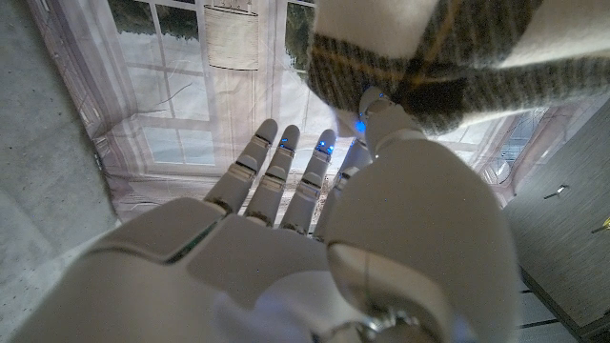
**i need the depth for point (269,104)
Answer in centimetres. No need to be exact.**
About 58 centimetres.

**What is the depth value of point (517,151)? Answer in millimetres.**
About 798 millimetres.

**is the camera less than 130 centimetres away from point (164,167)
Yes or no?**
Yes.

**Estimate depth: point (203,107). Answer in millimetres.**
About 560 millimetres.

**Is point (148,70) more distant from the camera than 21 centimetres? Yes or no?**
Yes.

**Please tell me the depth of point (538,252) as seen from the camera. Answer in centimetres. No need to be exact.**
About 163 centimetres.

